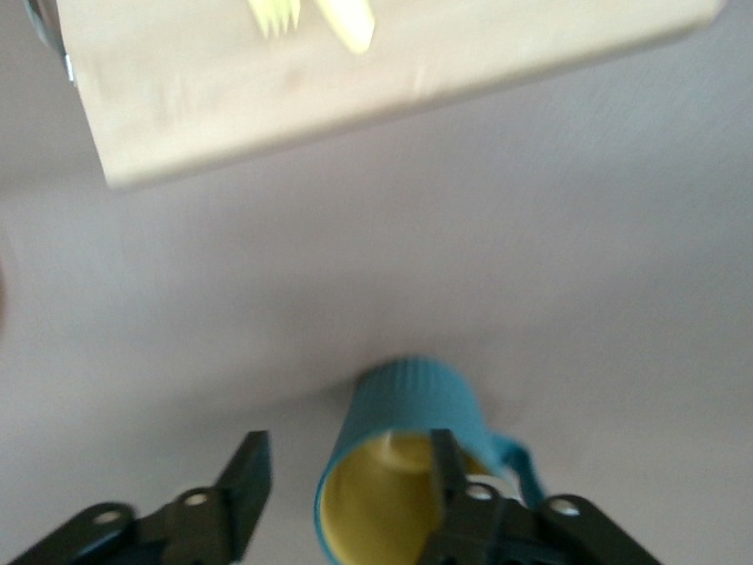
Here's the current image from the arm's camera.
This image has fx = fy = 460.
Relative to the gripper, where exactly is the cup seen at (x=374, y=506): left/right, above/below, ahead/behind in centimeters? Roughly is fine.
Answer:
1 centimeter to the right / 6 centimeters down / 7 centimeters forward
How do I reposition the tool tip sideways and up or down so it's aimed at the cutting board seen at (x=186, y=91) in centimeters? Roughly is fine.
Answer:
9 centimeters to the left / 15 centimeters up
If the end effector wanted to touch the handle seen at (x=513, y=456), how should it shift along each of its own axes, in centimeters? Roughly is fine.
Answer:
9 centimeters to the right / 5 centimeters down / 9 centimeters forward
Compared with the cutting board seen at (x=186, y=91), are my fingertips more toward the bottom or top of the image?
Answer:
bottom
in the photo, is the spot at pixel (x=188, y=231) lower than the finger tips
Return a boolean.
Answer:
false
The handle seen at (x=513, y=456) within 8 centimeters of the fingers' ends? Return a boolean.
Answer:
false
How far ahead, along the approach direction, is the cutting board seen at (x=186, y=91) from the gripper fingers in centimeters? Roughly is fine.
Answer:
9 centimeters
